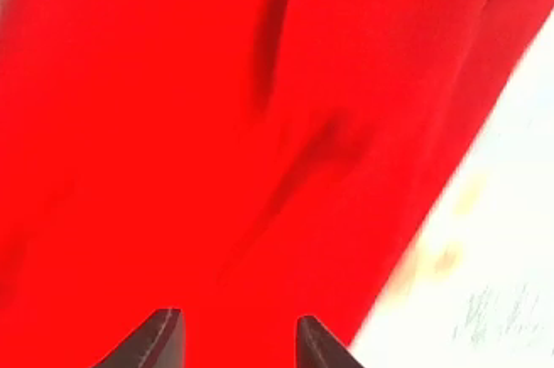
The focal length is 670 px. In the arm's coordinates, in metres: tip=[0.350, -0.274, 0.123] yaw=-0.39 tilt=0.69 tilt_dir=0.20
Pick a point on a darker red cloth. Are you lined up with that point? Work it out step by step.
Darker red cloth: at (259, 39)
Spot straight below the gripper: (74, 184)
Gap right in the image ≈ 0.071 m
Gap up in the image ≈ 0.039 m
Image right, in the arm's axes = (cos(yaw), sin(yaw)) = (cos(-0.39), sin(-0.39)) = (0.925, -0.380)
Image up, in the arm's axes = (-sin(yaw), cos(yaw)) = (0.380, 0.925)
Move = gap right × image right + gap up × image up = 0.071 × (0.925, -0.380) + 0.039 × (0.380, 0.925) = (0.080, 0.009) m
Target = tip + move = (0.350, -0.274) + (0.080, 0.009) = (0.430, -0.265) m
Length of the move = √(0.080² + 0.009²) = 0.081 m
Lined up (within 0.02 m)? 0.081 ≥ 0.02, so no
